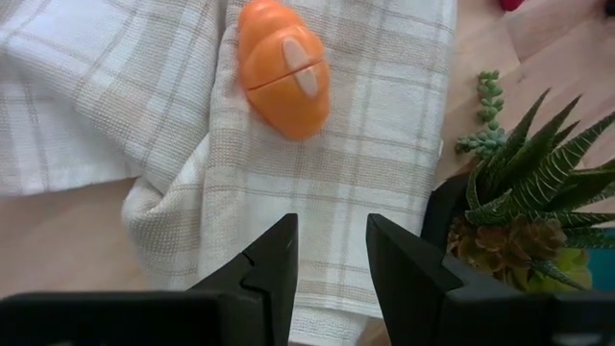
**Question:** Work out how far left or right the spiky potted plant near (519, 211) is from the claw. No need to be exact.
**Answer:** I'd say 10 cm to the right.

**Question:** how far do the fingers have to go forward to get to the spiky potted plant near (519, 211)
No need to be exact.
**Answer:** Approximately 4 cm.

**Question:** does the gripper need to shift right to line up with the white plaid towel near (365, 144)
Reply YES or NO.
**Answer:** YES

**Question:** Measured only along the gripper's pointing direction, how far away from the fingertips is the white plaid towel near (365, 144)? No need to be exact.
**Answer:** Looks like 9 cm.

